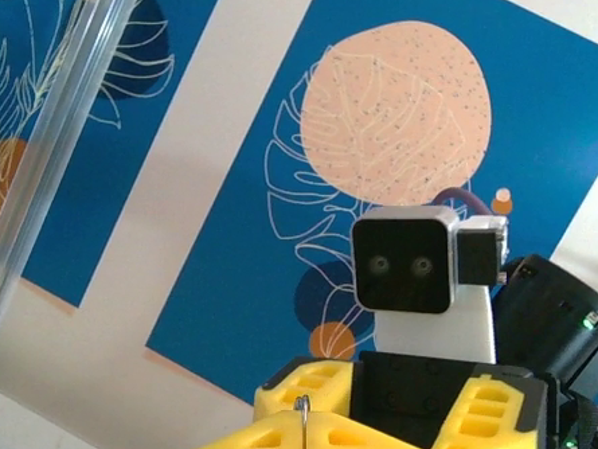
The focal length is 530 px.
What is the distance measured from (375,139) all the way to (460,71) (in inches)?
5.18

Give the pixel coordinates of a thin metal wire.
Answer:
(301,410)

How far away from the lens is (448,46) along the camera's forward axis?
0.660 metres

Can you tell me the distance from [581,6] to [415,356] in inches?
23.72

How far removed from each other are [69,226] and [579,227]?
0.676 meters

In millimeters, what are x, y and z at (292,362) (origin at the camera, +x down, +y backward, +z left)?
(56, -212, 3)

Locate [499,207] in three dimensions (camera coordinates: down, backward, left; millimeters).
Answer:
(-21, -664, -251)

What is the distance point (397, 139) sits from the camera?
2.213ft

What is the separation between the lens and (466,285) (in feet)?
0.709

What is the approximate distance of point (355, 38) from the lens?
2.209ft

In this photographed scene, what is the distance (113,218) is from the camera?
0.728 metres

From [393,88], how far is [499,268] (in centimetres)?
50.0

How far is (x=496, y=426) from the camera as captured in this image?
15.5 cm

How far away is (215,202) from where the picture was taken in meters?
0.709

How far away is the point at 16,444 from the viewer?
62.4 cm

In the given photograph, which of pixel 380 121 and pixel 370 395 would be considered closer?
pixel 370 395

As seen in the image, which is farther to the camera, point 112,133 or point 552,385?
point 112,133

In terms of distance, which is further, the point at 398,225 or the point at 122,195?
the point at 122,195
